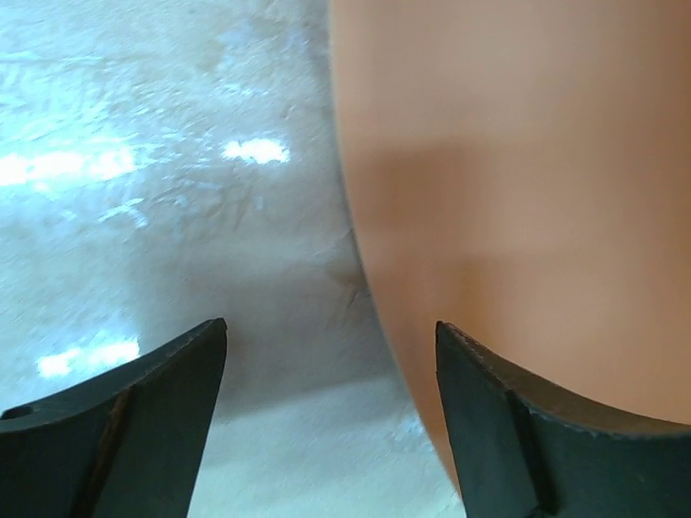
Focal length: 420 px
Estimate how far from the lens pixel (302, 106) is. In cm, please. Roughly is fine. Somewhere near 15 cm.
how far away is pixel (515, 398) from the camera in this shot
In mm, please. Depth: 82 mm.
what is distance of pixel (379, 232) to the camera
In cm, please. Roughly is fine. Pixel (379, 232) sits about 16 cm away.
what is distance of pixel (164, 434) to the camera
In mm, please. 99 mm from the camera.
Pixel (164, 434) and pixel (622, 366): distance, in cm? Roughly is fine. 21 cm
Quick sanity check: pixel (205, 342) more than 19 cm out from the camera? no
